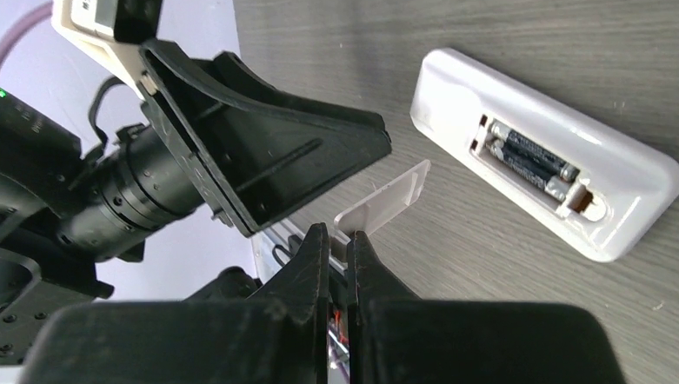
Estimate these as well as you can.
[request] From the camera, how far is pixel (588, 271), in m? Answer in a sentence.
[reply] The distance from the camera to pixel (588, 271) is 0.171 m.
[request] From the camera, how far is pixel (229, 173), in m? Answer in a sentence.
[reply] The distance from the camera to pixel (229, 173) is 0.183 m.
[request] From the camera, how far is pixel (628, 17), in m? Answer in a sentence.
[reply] The distance from the camera to pixel (628, 17) is 0.136 m.
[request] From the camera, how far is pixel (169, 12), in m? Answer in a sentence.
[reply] The distance from the camera to pixel (169, 12) is 0.526 m.
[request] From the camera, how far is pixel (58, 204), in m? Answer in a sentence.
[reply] The distance from the camera to pixel (58, 204) is 0.205 m.
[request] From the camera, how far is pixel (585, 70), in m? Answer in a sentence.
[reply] The distance from the camera to pixel (585, 70) is 0.153 m.
